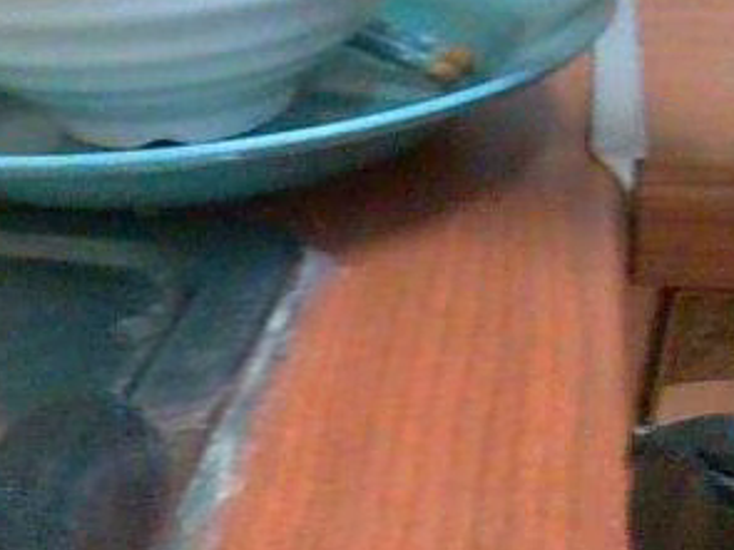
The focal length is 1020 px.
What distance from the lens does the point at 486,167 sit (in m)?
0.265

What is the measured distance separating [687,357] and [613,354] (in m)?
0.128

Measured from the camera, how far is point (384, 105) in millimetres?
288

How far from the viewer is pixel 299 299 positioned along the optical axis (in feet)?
0.692

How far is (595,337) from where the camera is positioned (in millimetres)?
201

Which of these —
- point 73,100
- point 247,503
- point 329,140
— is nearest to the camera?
point 247,503

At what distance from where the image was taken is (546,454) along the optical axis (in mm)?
171

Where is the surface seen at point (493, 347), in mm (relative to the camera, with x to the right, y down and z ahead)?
(25, 15, 198)

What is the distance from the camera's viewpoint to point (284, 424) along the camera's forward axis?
17.8 centimetres

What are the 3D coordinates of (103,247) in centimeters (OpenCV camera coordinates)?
(-6.0, -0.6, 22.6)

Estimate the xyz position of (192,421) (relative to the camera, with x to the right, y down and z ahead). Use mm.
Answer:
(-30, 26, 171)

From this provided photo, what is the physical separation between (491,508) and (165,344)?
7.2 centimetres

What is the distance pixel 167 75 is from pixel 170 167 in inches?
1.83

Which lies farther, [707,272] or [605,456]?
[707,272]

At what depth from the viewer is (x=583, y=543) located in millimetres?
152

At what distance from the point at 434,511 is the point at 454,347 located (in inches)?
1.81

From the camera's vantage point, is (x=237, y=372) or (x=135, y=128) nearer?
(x=237, y=372)

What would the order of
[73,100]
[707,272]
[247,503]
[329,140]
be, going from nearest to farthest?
1. [247,503]
2. [329,140]
3. [73,100]
4. [707,272]

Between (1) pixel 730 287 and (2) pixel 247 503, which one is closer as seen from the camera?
(2) pixel 247 503

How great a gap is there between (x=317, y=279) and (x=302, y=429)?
0.049m

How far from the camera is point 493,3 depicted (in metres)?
0.322

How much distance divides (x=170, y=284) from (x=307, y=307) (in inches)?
1.16

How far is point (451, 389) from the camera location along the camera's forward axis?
18.7 cm
